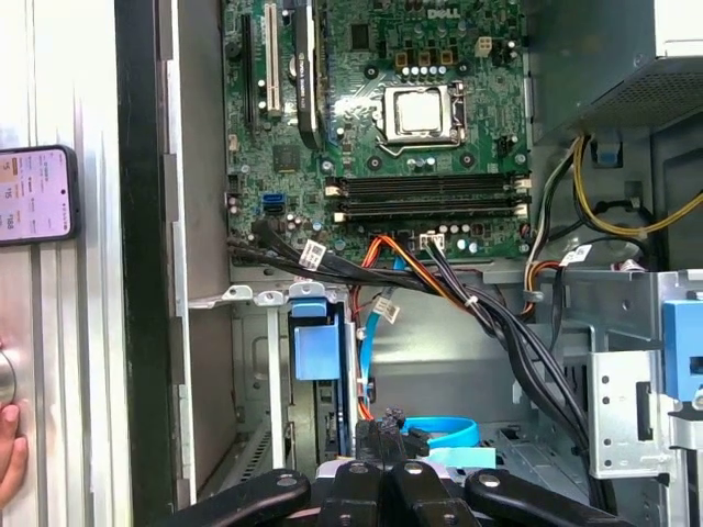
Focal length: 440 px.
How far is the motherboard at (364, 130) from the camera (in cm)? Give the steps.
True span ≈ 24.4 cm
Endpoints: (226, 130), (525, 130)
Span in pixels = 525 - 226 = 299 px
Depth = focal length · true span / span in pixels = 440 · 24.4 / 299 = 35.9 cm
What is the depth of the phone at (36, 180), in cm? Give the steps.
True span ≈ 7.9 cm
Endpoints: (34, 147), (41, 241)
Span in pixels = √((41 - 34)² + (241 - 147)²) = 94 px
Depth = focal length · true span / span in pixels = 440 · 7.9 / 94 = 37.0 cm
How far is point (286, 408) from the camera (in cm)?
21.9
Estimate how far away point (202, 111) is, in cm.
30.1
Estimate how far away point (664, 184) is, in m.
0.350
